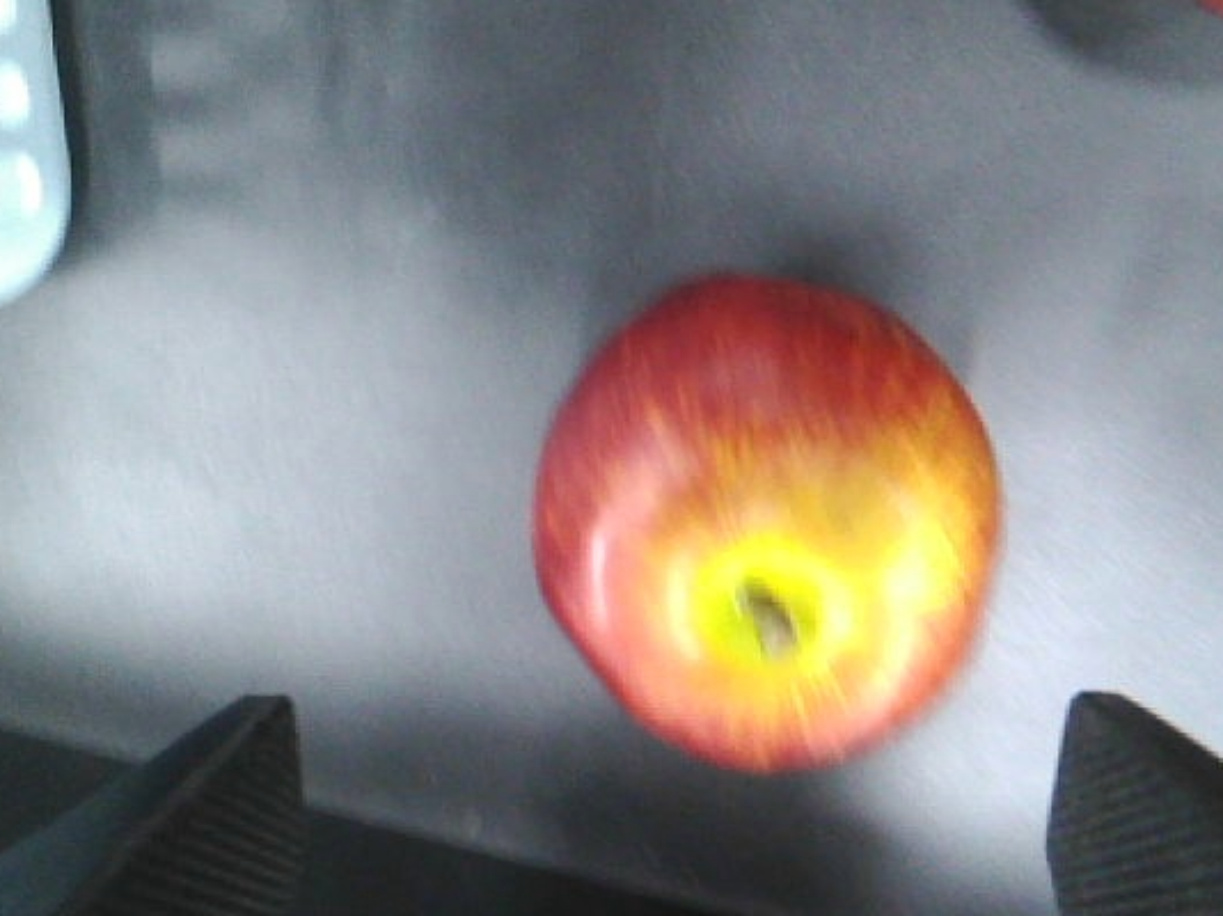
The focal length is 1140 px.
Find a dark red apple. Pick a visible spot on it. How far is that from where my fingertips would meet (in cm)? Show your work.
Where the fingertips would meet: pixel (697, 784), depth ≈ 12.0 cm
Dark red apple: pixel (770, 520), depth ≈ 14.6 cm
Ahead = object depth − fingertip depth = 14.6 − 12.0 = 2.6 cm
Right of the fingertips ≈ 0.9 cm
Down from the fingertips ≈ -2.7 cm
Straight-line distance = √(ahead² + right² + down²) = √(2.6² + 0.9² + (-2.7)²) = 3.9 cm
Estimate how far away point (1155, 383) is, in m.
0.210
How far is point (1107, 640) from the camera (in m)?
0.225
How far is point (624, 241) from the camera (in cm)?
22.1
